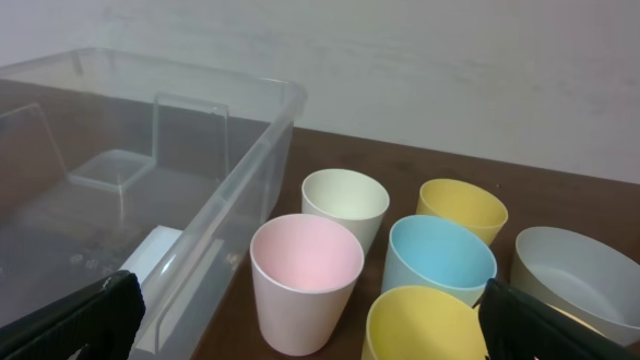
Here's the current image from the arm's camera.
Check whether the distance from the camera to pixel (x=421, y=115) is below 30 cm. no
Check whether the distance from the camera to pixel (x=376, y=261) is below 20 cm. no
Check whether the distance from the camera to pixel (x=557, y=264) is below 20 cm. no
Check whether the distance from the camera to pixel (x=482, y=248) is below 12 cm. no
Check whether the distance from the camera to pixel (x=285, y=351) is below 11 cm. no
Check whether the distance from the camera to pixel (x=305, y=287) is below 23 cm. no
